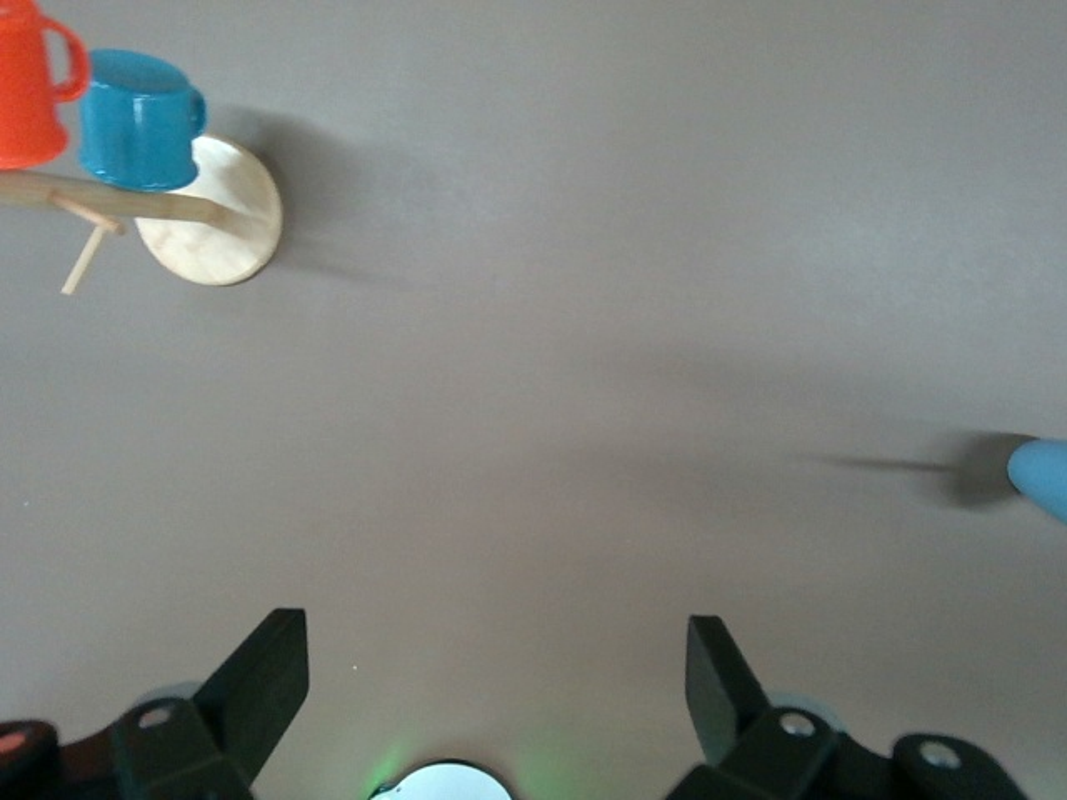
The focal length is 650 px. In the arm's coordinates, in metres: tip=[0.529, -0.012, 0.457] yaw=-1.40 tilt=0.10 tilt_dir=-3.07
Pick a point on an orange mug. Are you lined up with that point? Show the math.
Orange mug: pixel (30, 132)
Spot straight below the gripper: (532, 380)
Error right in the image ≈ -0.246 m
Error up in the image ≈ 0.172 m
Image right, in the arm's axes = (cos(yaw), sin(yaw)) = (cos(-1.40), sin(-1.40)) = (0.170, -0.985)
Image up, in the arm's axes = (-sin(yaw), cos(yaw)) = (0.985, 0.170)
Move = error right × image right + error up × image up = -0.246 × (0.170, -0.985) + 0.172 × (0.985, 0.170) = (0.128, 0.272) m
Target = tip + move = (0.529, -0.012) + (0.128, 0.272) = (0.657, 0.260) m
Distance to move = √(0.128² + 0.272²) = 0.301 m
Lined up (within 0.02 m)? 0.301 ≥ 0.02, so no
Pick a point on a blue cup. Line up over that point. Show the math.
Blue cup: pixel (142, 109)
Spot straight below the gripper: (532, 380)
Error right in the image ≈ -0.250 m
Error up in the image ≈ 0.211 m
Image right, in the arm's axes = (cos(yaw), sin(yaw)) = (cos(-1.40), sin(-1.40)) = (0.170, -0.985)
Image up, in the arm's axes = (-sin(yaw), cos(yaw)) = (0.985, 0.170)
Move = error right × image right + error up × image up = -0.250 × (0.170, -0.985) + 0.211 × (0.985, 0.170) = (0.165, 0.282) m
Target = tip + move = (0.529, -0.012) + (0.165, 0.282) = (0.694, 0.270) m
Distance to move = √(0.165² + 0.282²) = 0.327 m
Already lined up (within 0.02 m)? 0.327 ≥ 0.02, so no
